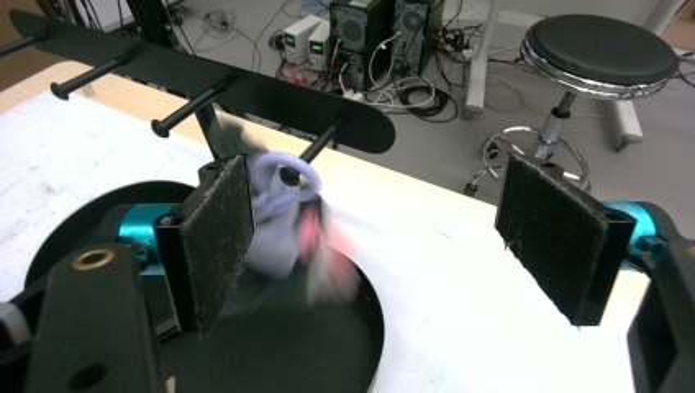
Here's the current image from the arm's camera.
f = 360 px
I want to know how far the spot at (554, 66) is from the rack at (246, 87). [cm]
about 83.0 cm

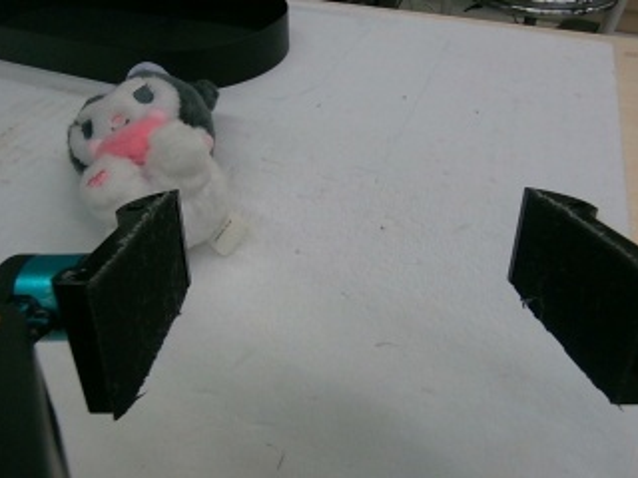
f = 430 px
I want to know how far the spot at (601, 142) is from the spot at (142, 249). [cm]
about 26.5 cm

